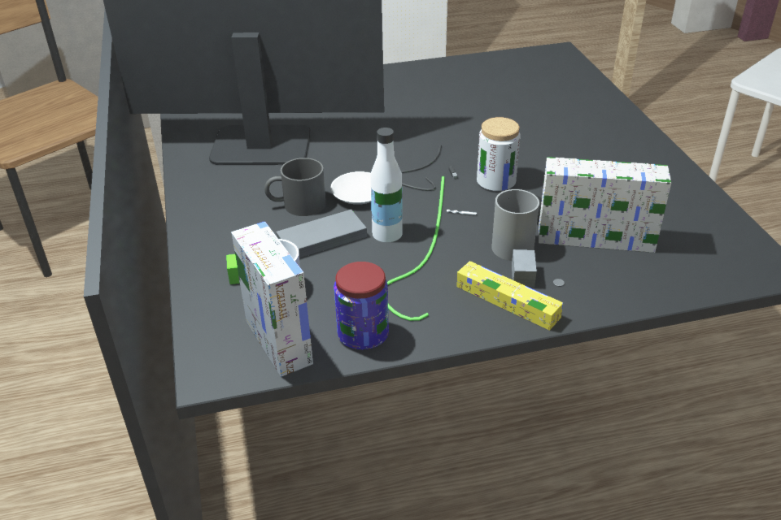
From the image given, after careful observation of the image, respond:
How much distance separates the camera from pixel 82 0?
10.501 feet

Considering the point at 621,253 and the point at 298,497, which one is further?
the point at 298,497

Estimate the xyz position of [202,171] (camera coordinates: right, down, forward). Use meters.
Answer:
(-0.419, -0.197, 1.831)

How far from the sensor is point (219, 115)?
6.677 feet

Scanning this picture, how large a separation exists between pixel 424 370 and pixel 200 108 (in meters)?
0.864

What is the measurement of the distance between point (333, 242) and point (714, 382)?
135.5 cm

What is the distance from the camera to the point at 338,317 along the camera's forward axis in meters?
1.356

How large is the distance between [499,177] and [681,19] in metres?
3.090

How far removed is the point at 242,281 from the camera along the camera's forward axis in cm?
135.9

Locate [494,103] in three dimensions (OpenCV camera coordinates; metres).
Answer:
(0.261, -0.395, 2.064)

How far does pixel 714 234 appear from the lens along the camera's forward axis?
162.0cm

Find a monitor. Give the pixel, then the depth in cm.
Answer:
(250, 65), 175.7 cm

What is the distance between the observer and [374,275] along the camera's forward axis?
52.48 inches

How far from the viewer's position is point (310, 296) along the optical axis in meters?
1.490

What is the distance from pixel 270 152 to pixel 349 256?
425 mm

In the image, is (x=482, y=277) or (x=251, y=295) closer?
(x=251, y=295)

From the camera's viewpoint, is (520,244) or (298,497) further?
(298,497)

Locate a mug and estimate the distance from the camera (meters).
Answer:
[514, 224], 1.511 meters

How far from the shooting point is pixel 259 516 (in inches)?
80.10
